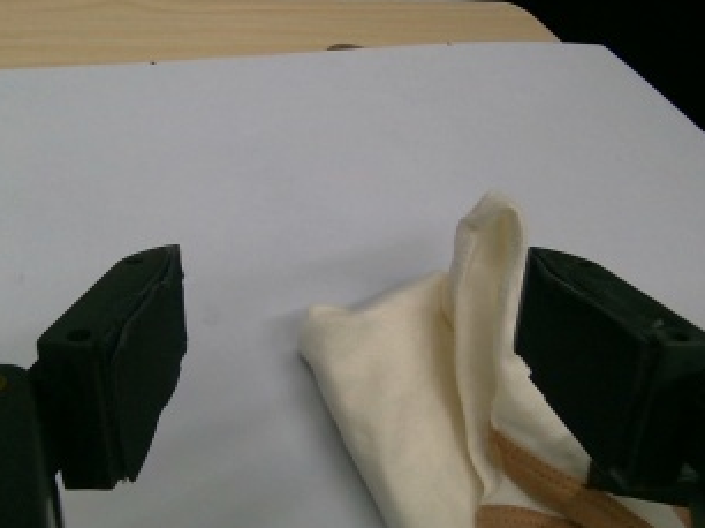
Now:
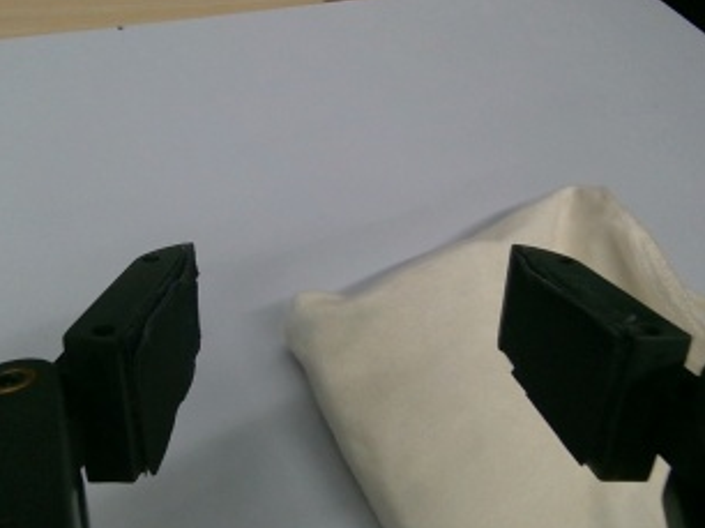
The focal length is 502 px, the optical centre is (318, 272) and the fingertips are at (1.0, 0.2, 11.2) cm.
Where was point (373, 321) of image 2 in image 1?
[377, 331]
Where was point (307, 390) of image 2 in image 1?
[314, 388]
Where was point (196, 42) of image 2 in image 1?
[220, 79]
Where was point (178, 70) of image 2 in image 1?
[202, 103]
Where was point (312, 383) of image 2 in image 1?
[319, 382]
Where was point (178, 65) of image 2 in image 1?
[202, 99]
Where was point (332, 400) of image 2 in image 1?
[337, 397]
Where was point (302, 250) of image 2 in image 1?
[313, 267]
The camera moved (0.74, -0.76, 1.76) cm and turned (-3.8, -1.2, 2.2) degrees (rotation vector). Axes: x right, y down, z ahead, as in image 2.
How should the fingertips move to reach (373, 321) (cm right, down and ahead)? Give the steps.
Same point in image 1: (377, 331)
Lens distortion: small
Corrected for the turn = (377, 331) rotated by (3.8, 1.2, -2.2) degrees = (389, 295)
Parallax in y = 295 − 321 = -26 px
Pixels from centre = 295 − 272 = 23 px
Depth = (focal length × move down − pixels from centre × move ahead) ÷ parallax = (502 × (-0.76) − 23 × 1.76) ÷ (-26) = (-381.52 − 40.48) ÷ (-26) = -422 ÷ (-26) = 16.2 cm
Right of the camera = (x − centre x) × depth ÷ focal length = (373 − 318) × 16.2 ÷ 502 = 1.8 cm
Down from the camera = (y − centre y) × depth ÷ focal length = (321 − 272) × 16.2 ÷ 502 = 1.6 cm
From the fingertips = (right, down, depth) − fingertips = (1.8, 1.6, 16.2) − (1.0, 0.2, 11.2) = (0.8, 1.4, 5.0) cm
If I closed now, would that point be between the fingertips? no
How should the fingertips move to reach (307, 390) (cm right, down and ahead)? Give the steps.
Same point in image 1: (314, 388)
Lens distortion: small
Corrected for the turn = (314, 388) rotated by (3.8, 1.2, -2.2) degrees = (328, 353)
Parallax in y = 353 − 390 = -37 px
Pixels from centre = 353 − 272 = 81 px
Depth = (focal length × move down − pixels from centre × move ahead) ÷ parallax = (502 × (-0.76) − 81 × 1.76) ÷ (-37) = (-381.52 − 142.56) ÷ (-37) = -524.08 ÷ (-37) = 14.2 cm
Right of the camera = (x − centre x) × depth ÷ focal length = (307 − 318) × 14.2 ÷ 502 = -0.3 cm
Down from the camera = (y − centre y) × depth ÷ focal length = (390 − 272) × 14.2 ÷ 502 = 3.3 cm
From the fingertips = (right, down, depth) − fingertips = (-0.3, 3.3, 14.2) − (1.0, 0.2, 11.2) = (-1.3, 3.1, 3.0) cm
If I closed now, would that point be between the fingertips? no
